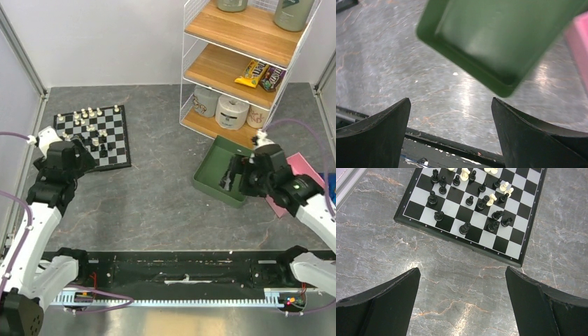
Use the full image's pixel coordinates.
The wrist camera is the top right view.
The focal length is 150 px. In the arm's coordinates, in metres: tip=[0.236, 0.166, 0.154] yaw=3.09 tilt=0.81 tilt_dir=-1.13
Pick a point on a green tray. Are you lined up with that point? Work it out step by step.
Green tray: at (462, 66)
Where the gripper would land, going straight down: (479, 83)
Gap right in the image: about -0.033 m
Gap up in the image: about 0.025 m
Image right, in the arm's axes = (cos(yaw), sin(yaw)) = (cos(3.09), sin(3.09)) = (-0.999, 0.052)
Image up, in the arm's axes = (-sin(yaw), cos(yaw)) = (-0.052, -0.999)
Move = gap right * image right + gap up * image up = -0.033 * (-0.999, 0.052) + 0.025 * (-0.052, -0.999) = (0.032, -0.027) m
Goal = tip + move = (0.236, 0.166) + (0.032, -0.027) = (0.268, 0.139) m
Distance to move = sqrt(0.032^2 + (-0.027)^2) = 0.042 m
Lined up (within 0.02 m)? 0.042 >= 0.02, so no
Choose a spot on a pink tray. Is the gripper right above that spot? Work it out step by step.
Pink tray: at (587, 62)
Where the gripper would land, going straight down: (479, 83)
Gap right in the image: about 0.126 m
Gap up in the image: about 0.035 m
Image right, in the arm's axes = (cos(yaw), sin(yaw)) = (cos(3.09), sin(3.09)) = (-0.999, 0.052)
Image up, in the arm's axes = (-sin(yaw), cos(yaw)) = (-0.052, -0.999)
Move = gap right * image right + gap up * image up = 0.126 * (-0.999, 0.052) + 0.035 * (-0.052, -0.999) = (-0.128, -0.028) m
Goal = tip + move = (0.236, 0.166) + (-0.128, -0.028) = (0.108, 0.138) m
Distance to move = sqrt((-0.128)^2 + (-0.028)^2) = 0.131 m
Lined up (within 0.02 m)? 0.131 >= 0.02, so no
